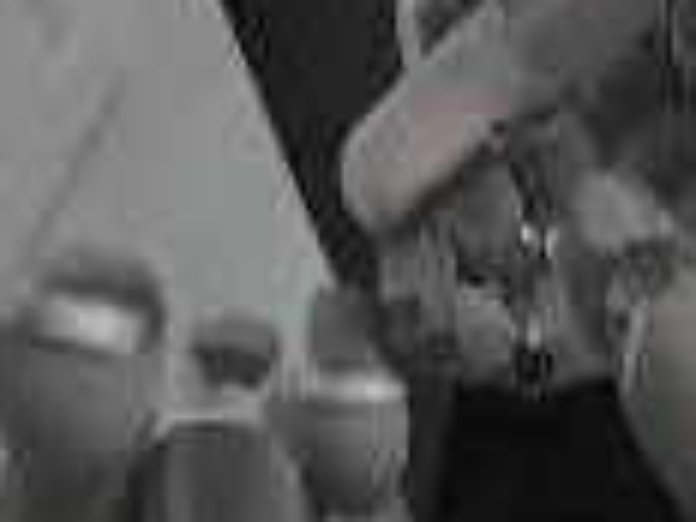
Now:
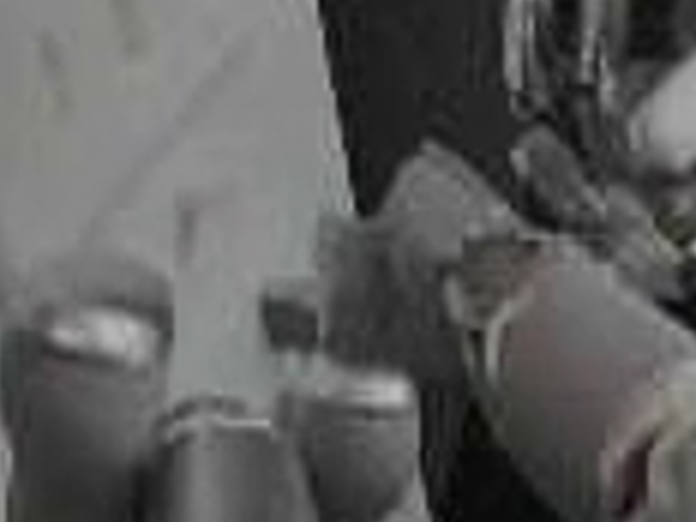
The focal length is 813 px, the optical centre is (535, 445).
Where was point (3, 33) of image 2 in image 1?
out of view
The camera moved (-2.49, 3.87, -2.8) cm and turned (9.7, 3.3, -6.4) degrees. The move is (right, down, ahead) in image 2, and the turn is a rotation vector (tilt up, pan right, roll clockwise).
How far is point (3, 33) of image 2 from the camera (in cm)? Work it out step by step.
Same point in image 1: out of view, so can't triangulate
Estimated depth ≈ 12.6 cm
